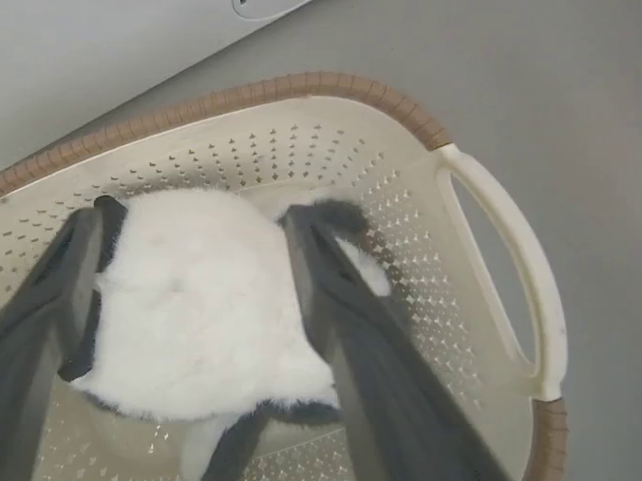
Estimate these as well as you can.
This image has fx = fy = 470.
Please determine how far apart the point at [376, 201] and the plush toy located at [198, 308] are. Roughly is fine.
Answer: roughly 0.14 m
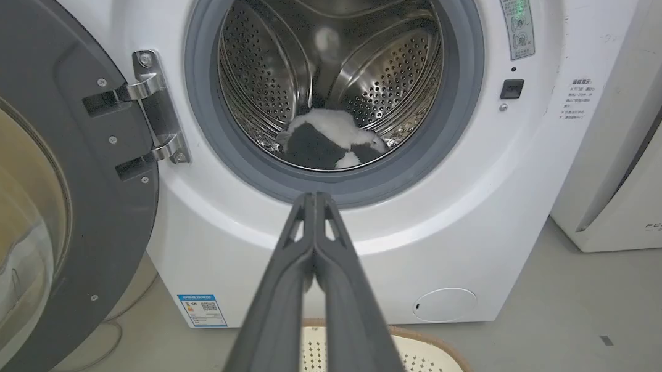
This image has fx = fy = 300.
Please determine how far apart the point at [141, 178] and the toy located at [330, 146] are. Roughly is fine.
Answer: roughly 0.33 m
